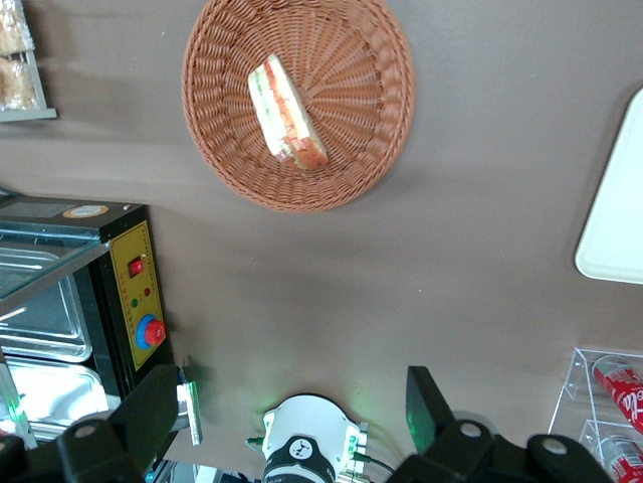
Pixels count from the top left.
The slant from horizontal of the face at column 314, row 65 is 4 deg.
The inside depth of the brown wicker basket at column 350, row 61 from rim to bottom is 4.4 centimetres.
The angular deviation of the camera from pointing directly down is 24 deg.
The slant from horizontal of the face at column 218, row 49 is 58 deg.
